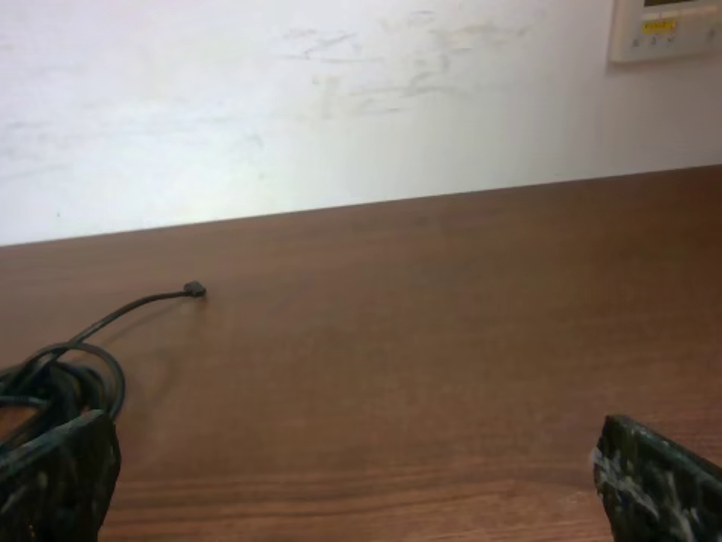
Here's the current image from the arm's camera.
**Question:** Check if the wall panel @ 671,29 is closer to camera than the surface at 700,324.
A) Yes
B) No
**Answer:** B) No

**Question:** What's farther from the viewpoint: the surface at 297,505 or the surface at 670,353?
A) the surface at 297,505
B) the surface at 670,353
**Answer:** B) the surface at 670,353

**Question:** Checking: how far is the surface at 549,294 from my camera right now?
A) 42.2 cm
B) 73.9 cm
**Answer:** A) 42.2 cm

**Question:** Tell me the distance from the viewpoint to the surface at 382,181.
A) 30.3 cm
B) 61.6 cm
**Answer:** B) 61.6 cm

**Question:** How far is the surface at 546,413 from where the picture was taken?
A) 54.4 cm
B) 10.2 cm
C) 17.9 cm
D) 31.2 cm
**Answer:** D) 31.2 cm

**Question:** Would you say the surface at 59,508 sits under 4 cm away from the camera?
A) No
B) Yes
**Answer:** A) No

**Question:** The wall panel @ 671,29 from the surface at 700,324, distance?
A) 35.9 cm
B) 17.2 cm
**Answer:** A) 35.9 cm

